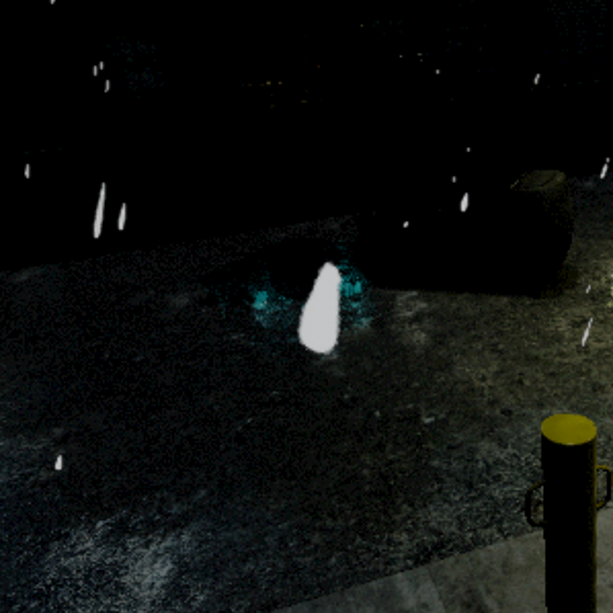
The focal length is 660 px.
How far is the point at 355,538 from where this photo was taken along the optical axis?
4064mm

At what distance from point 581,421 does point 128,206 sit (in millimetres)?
11850

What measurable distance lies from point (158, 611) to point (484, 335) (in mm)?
3771

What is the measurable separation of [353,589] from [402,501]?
89cm

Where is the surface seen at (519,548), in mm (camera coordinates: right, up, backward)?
(1190, -1326, -3508)

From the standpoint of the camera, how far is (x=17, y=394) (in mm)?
6793

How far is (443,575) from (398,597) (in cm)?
27

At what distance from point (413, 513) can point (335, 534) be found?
0.50 metres

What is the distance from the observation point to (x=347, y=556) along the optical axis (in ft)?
12.9

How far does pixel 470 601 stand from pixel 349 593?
0.63 metres

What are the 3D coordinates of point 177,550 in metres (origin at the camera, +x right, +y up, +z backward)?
(-0.74, -1.49, -4.30)

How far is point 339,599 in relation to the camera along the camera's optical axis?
347 centimetres

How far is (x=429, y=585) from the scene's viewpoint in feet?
11.2

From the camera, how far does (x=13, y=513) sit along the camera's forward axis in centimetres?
500

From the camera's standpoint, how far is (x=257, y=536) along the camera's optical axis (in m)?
4.27

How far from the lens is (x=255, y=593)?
3.83 meters

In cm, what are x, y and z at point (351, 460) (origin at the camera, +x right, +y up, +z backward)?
(37, -111, -480)

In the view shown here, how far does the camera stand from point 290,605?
146 inches
